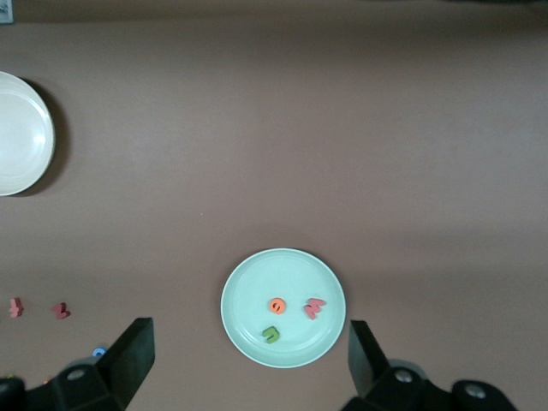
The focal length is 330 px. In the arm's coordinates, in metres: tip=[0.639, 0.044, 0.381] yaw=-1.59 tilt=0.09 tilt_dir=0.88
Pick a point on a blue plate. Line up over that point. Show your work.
Blue plate: pixel (286, 340)
Where the gripper would land: (284, 230)
Error right in the image ≈ 0.001 m
Error up in the image ≈ -0.185 m
Image right, in the arm's axes = (cos(yaw), sin(yaw)) = (cos(-1.59), sin(-1.59)) = (-0.019, -1.000)
Image up, in the arm's axes = (-sin(yaw), cos(yaw)) = (1.000, -0.019)
Move = error right × image right + error up × image up = 0.001 × (-0.019, -1.000) + (-0.185) × (1.000, -0.019) = (-0.185, 0.003) m
Target = tip + move = (0.639, 0.044) + (-0.185, 0.003) = (0.454, 0.047) m
Distance to move = √((-0.185)² + 0.003²) = 0.185 m
Lined up before moving (within 0.02 m)? 0.185 ≥ 0.02, so no
